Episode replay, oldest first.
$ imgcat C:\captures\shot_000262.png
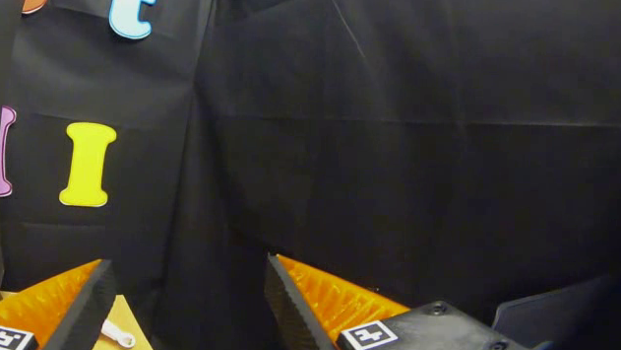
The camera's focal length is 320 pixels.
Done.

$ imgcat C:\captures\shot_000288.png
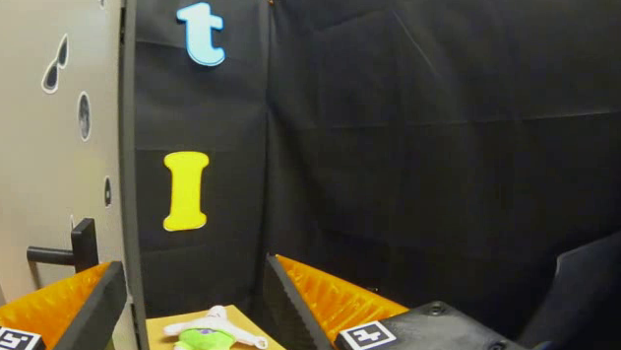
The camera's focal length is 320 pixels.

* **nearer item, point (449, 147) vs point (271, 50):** point (449, 147)
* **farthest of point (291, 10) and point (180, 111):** point (291, 10)
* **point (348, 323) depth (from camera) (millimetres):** 100
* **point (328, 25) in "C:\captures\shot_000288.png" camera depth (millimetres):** 988
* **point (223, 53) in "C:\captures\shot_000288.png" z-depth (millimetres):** 1052
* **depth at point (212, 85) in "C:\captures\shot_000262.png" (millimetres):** 1029
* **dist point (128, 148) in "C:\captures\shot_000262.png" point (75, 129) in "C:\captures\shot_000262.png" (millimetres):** 206
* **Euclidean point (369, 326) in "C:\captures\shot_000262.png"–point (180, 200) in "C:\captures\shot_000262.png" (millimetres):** 1138
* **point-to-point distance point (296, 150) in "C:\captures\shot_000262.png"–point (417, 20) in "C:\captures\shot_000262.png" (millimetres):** 451
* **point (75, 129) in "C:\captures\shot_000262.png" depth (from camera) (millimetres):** 745
